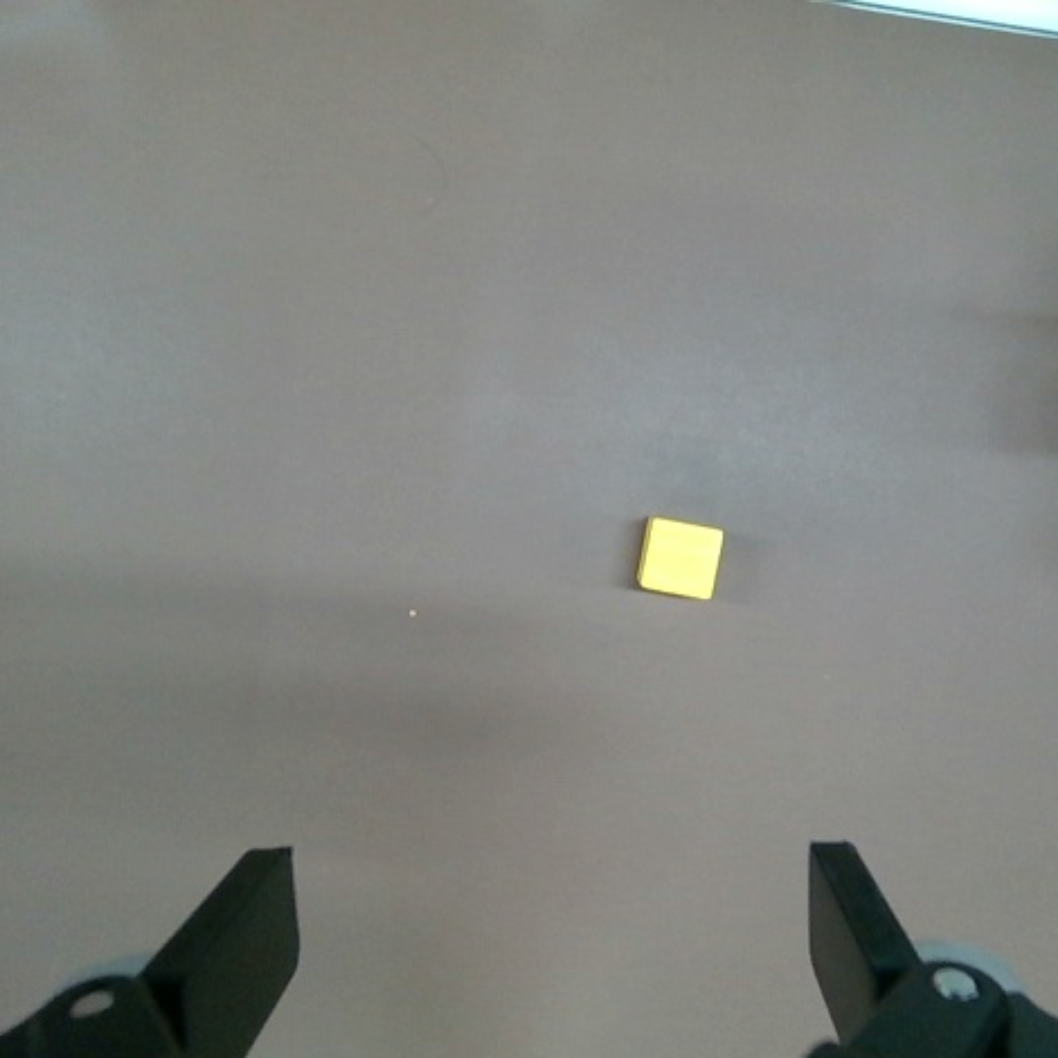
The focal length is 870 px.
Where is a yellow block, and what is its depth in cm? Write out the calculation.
Location: (678, 552)
Edge pixels: (641, 551), (716, 565)
Size in the image = sqrt((716 - 641)^2 + (565 - 551)^2) = 76 px
Real size: about 5.3 cm
Depth = focal length * real size / size in the image = 870 * 5.3 / 76 = 60.7 cm
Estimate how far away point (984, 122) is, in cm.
63.4
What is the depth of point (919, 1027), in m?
0.097
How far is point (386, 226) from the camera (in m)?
0.630
